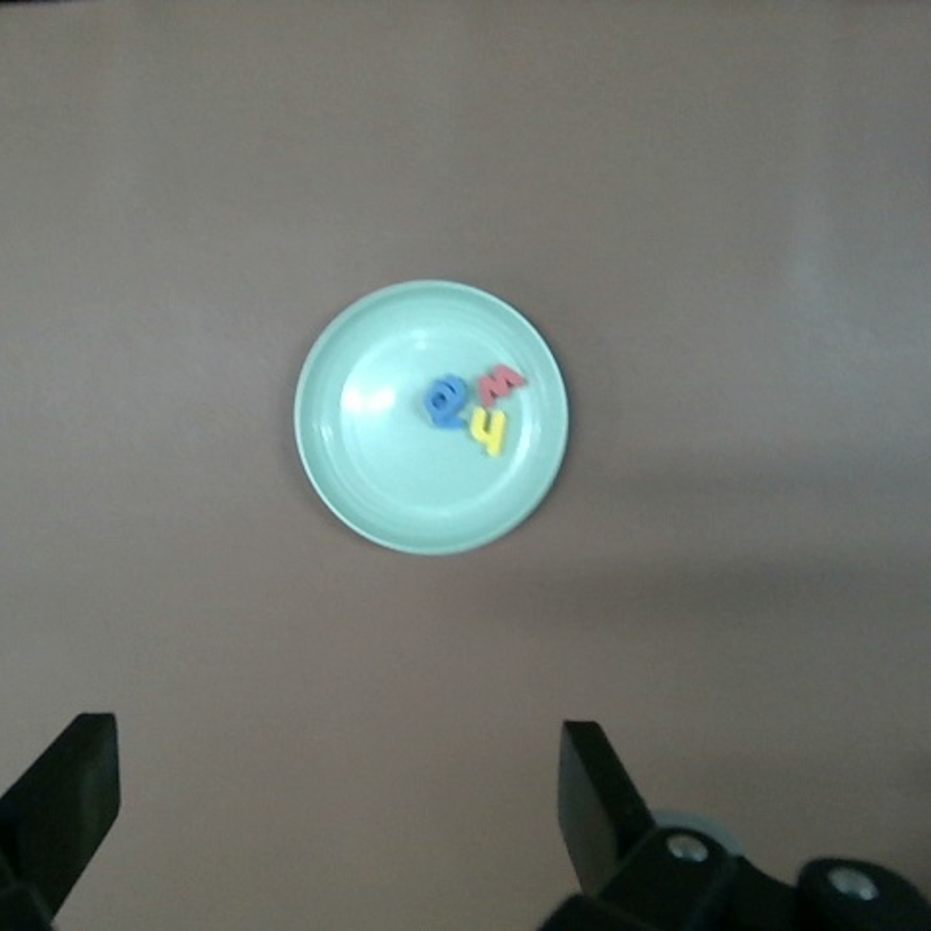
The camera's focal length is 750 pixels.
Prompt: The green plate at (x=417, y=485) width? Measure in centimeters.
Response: Approx. 19.9 cm.

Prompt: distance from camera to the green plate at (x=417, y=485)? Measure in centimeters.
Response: Approx. 57.4 cm.

